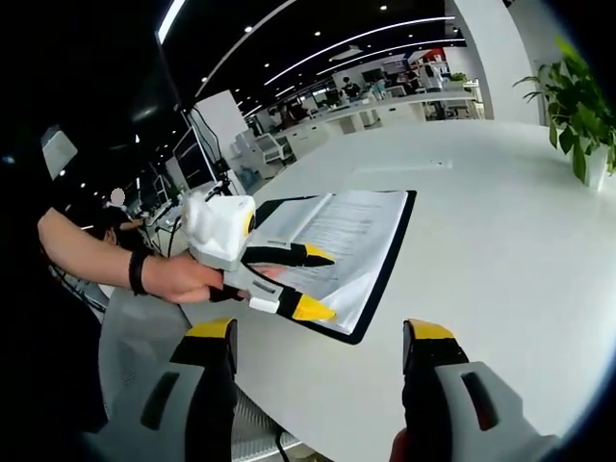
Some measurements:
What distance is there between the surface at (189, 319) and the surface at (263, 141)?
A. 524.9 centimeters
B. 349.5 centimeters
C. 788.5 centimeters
B
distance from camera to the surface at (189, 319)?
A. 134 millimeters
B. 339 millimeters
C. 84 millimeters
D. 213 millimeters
B
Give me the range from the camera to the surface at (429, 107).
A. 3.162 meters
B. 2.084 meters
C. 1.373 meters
A
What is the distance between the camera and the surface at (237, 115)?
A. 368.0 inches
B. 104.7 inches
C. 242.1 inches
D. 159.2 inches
D
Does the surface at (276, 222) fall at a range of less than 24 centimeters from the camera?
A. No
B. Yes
A
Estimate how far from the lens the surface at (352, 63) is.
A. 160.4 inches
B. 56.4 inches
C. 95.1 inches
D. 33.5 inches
A
